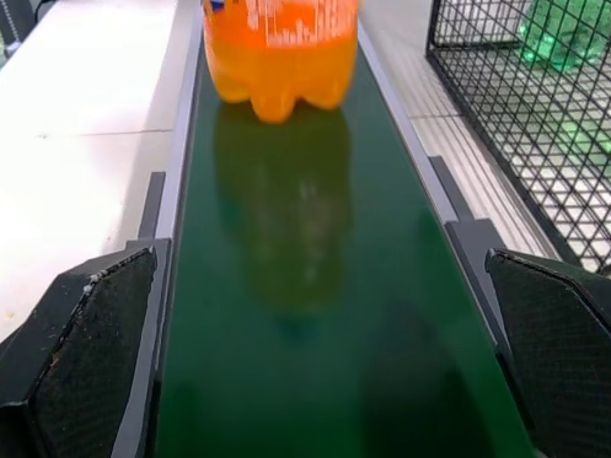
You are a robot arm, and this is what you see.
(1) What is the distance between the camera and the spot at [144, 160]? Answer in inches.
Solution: 11 in.
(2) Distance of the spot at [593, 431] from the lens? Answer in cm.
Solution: 7 cm.
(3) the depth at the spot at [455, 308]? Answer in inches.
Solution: 5 in.
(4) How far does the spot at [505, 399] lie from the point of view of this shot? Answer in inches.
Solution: 4 in.
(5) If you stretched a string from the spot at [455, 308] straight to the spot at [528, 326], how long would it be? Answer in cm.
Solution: 4 cm.
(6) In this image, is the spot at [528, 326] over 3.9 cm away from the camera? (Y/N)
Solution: Y.
